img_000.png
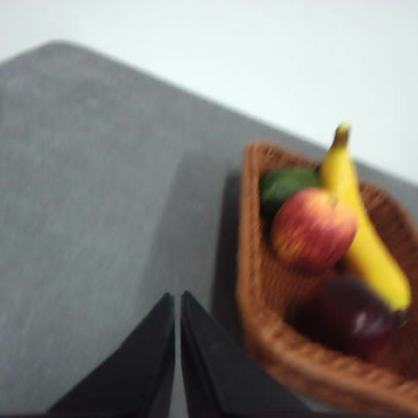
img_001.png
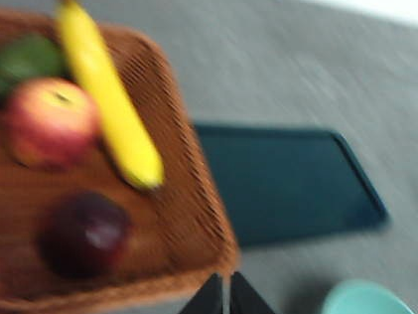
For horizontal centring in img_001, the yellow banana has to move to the right.
